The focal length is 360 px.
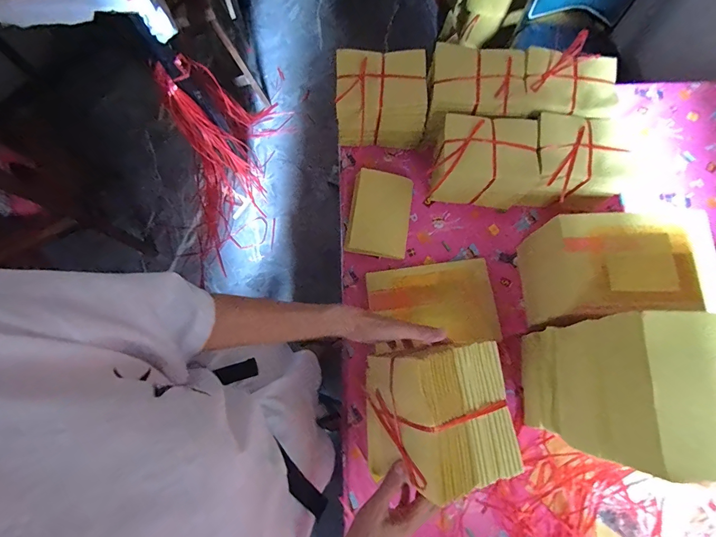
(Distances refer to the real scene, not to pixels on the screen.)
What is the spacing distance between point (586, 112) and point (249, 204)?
1224 mm

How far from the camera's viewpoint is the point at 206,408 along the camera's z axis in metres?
0.287

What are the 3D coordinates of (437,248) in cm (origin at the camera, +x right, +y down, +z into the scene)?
(15.6, -3.9, 71.9)

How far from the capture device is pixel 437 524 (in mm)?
597

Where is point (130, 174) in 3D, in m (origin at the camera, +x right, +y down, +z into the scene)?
(-0.922, -0.380, 1.480)

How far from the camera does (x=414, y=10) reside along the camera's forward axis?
1662 mm

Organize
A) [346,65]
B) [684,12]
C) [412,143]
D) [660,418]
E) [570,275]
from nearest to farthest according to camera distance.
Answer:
[660,418] < [570,275] < [346,65] < [412,143] < [684,12]

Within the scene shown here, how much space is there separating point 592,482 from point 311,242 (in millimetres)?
1147

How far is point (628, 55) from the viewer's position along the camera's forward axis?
1.229 m

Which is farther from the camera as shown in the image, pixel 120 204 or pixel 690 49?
pixel 120 204

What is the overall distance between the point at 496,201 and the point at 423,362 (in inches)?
16.16

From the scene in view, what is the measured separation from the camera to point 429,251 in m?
0.717

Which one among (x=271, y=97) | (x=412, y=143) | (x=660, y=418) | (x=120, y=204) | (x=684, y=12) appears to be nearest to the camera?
(x=660, y=418)

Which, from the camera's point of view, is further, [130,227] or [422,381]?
[130,227]

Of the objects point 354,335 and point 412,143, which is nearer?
point 354,335

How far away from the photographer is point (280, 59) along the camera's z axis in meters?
1.660

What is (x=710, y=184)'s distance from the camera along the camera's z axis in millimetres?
747

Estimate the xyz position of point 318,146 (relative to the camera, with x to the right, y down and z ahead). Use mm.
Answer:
(-169, -526, 1579)

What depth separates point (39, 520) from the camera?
0.505 feet

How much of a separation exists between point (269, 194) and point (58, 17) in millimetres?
826

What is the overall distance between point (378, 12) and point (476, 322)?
166.5 cm

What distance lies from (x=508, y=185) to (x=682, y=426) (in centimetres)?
43.0

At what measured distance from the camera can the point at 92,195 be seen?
4.551 feet
